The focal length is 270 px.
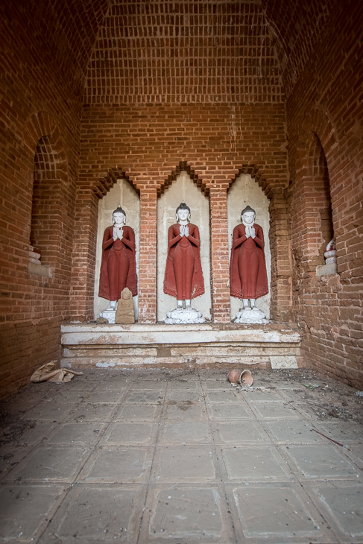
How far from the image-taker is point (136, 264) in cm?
550

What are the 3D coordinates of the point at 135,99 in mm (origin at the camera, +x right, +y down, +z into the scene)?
(-954, -3562, 5508)

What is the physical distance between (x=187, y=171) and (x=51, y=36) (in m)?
3.10

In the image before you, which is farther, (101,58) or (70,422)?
(101,58)

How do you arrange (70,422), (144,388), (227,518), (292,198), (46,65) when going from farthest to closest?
1. (292,198)
2. (46,65)
3. (144,388)
4. (70,422)
5. (227,518)

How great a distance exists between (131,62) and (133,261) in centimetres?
398

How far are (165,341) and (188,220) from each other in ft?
8.03

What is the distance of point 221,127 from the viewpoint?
544cm

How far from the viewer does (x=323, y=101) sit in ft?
12.8

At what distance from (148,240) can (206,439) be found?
367cm

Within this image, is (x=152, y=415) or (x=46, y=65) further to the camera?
(x=46, y=65)

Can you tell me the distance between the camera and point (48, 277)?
167 inches

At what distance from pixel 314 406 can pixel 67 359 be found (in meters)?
3.69

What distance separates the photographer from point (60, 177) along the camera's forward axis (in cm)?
475

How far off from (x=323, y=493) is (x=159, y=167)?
5.26 meters

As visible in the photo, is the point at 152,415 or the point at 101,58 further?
the point at 101,58

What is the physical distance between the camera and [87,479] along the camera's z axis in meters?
1.71

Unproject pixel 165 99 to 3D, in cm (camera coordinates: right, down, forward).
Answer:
(-34, -356, 551)

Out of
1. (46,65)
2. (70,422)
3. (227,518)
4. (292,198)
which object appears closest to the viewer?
(227,518)

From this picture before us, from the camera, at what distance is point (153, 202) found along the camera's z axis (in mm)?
5297

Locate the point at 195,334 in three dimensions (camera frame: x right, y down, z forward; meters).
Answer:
(0.23, 1.02, 4.37)

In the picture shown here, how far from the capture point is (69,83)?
16.1 ft

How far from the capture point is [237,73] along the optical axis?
5395mm
